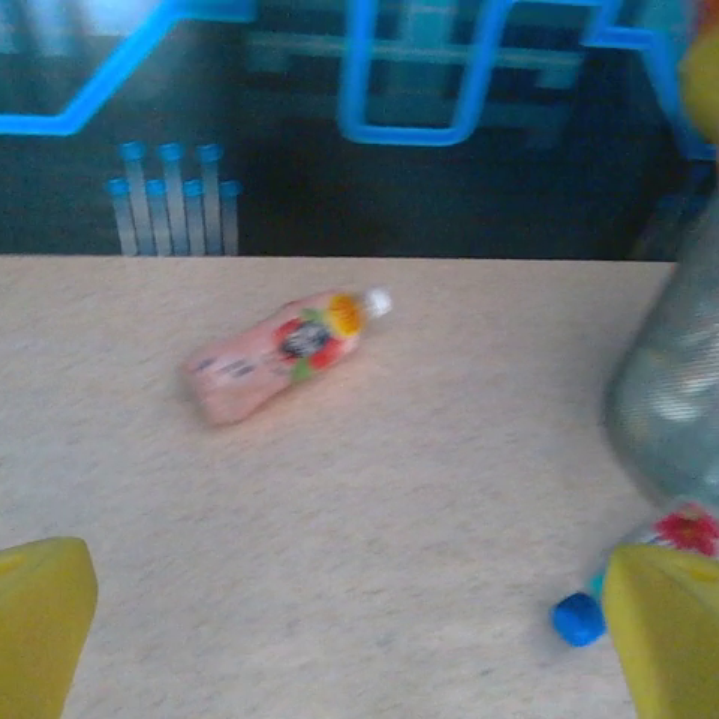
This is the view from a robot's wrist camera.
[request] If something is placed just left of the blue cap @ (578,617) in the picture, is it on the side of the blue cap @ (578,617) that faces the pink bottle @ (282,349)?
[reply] Yes.
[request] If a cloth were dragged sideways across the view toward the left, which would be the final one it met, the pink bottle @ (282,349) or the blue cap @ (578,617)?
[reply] The pink bottle.
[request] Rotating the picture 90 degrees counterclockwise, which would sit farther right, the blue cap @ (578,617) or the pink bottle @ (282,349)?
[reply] The blue cap.
